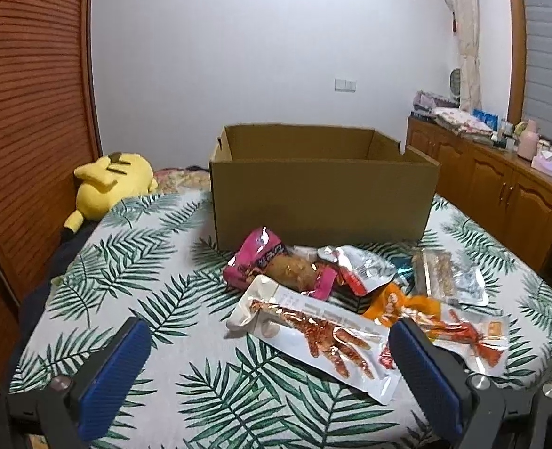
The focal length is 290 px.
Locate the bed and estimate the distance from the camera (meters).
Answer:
(161,301), 0.292 meters

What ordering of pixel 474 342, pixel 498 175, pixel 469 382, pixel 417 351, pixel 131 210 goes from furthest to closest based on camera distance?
pixel 498 175 > pixel 131 210 > pixel 474 342 > pixel 417 351 > pixel 469 382

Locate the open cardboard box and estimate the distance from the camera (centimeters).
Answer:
(321, 197), 35.2 centimeters

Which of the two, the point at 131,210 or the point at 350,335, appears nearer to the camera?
the point at 350,335

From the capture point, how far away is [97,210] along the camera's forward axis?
0.852m

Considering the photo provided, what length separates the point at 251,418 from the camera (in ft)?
0.599

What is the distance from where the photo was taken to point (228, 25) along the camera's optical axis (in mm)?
1664

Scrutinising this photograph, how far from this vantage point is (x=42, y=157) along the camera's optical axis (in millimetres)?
671

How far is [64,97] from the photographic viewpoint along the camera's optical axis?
0.759 m

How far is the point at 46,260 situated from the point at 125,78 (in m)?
1.623

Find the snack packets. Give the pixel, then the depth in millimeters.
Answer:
(366,275), 293 millimeters

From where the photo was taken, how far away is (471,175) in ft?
4.907

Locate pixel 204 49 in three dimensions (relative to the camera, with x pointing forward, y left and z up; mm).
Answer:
(1727, 491, 1238)

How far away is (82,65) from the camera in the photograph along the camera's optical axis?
0.840m

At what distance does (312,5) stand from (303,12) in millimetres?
97

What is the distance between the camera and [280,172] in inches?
12.96

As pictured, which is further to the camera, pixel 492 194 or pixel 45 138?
pixel 492 194

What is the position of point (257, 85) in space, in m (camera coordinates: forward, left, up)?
(1.919, 0.132, 1.007)

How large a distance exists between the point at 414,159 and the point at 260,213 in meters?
0.262

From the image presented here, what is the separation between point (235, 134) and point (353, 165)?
0.277 meters
